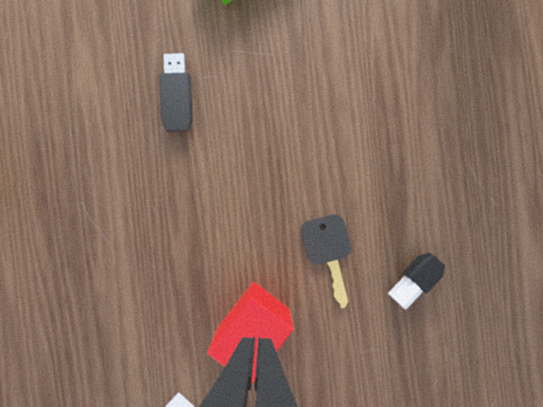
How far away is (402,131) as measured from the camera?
0.229 metres

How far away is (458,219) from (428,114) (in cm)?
6.7

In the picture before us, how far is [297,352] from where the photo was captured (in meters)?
0.228

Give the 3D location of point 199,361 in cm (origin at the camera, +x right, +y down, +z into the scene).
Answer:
(-4.4, 9.7, 22.7)

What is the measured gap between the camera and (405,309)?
220mm

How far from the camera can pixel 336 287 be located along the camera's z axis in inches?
8.87

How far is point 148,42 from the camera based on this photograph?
0.226 meters

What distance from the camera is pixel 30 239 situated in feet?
0.739

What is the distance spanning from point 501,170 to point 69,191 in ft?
0.874

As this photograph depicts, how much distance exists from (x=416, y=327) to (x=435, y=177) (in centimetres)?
9.4

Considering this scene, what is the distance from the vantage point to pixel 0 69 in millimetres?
225

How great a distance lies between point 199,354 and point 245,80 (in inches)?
6.70

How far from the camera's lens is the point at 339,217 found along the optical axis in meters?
0.225

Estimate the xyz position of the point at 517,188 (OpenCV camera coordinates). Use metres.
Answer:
(0.153, -0.009, 0.230)
